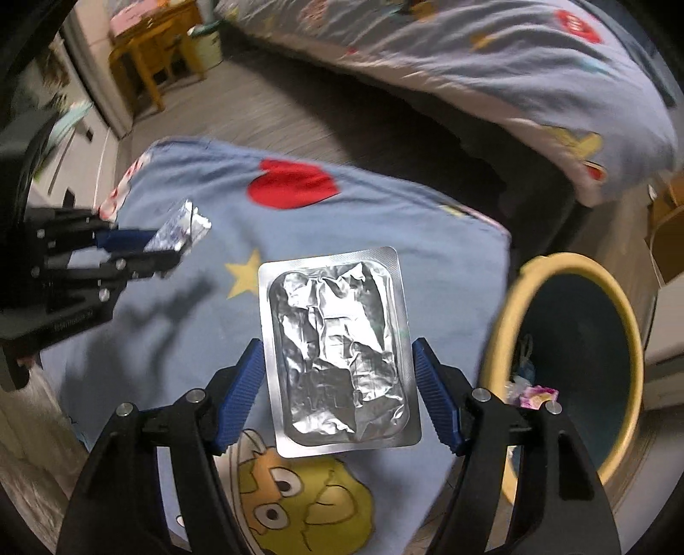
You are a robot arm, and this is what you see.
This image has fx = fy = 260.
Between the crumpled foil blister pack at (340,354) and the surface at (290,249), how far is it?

5.4 in.

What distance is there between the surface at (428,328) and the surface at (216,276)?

7.3 in.

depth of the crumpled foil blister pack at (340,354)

4.2 in.

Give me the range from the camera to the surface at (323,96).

27.7 in.

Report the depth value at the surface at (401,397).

4.1 in.

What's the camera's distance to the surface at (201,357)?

7.4 in.

